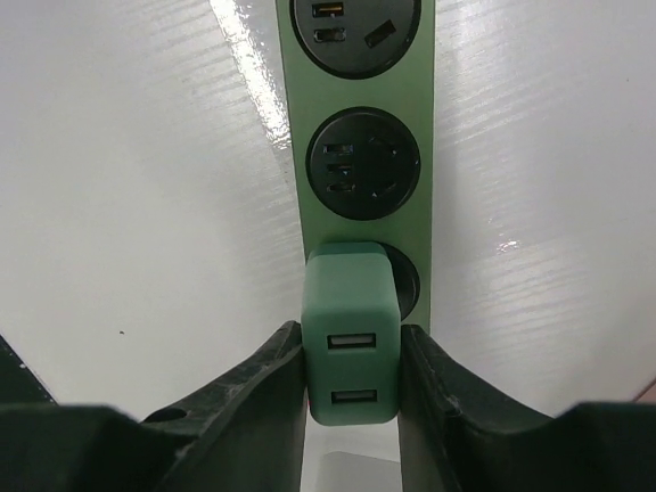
Measured across, the teal plug near (350, 313) comes to 2.7 centimetres.
The estimated depth of the teal plug near (350, 313) from the camera is 12.1 centimetres.
Based on the photo, the length of the teal plug near (350, 313) is estimated at 5.8 centimetres.
